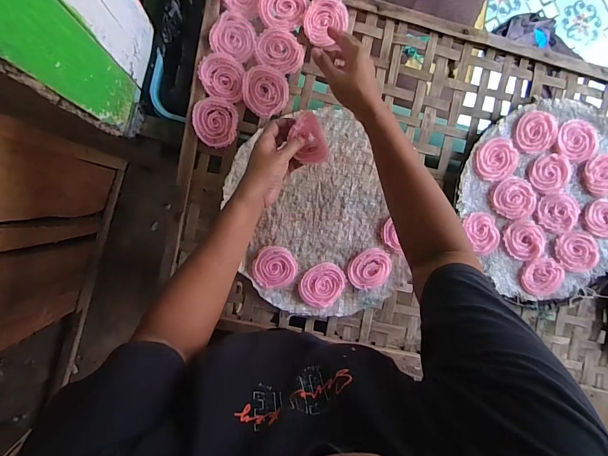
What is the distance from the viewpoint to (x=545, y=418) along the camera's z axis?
23.1cm

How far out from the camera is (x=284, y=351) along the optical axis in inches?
16.58

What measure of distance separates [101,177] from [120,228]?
272 mm

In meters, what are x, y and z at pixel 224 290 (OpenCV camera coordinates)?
(-0.102, 0.080, 0.474)

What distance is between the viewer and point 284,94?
2.094ft

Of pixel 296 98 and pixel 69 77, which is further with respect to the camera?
pixel 296 98

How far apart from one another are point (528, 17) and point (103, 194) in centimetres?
197.1

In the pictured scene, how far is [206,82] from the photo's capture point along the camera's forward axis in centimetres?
60.8

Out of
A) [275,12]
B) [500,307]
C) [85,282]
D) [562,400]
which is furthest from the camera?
[85,282]

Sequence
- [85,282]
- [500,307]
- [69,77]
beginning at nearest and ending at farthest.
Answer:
1. [500,307]
2. [69,77]
3. [85,282]

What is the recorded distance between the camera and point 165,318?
42.3 centimetres

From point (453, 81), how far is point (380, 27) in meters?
0.162

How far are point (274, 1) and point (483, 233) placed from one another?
0.542 metres

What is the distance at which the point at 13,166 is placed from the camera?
0.755m

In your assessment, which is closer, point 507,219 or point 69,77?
point 69,77

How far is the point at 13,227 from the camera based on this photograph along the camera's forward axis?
83.5 centimetres

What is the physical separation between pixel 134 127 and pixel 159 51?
0.137 metres

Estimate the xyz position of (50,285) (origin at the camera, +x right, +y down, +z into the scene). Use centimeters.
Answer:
(-74.7, 16.9, 109.0)

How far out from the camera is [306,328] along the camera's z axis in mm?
691

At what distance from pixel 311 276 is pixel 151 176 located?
39.09 inches

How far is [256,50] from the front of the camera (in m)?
0.619

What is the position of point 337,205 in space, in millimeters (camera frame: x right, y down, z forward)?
(61, -40, 669)

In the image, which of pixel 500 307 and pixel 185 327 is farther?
pixel 185 327
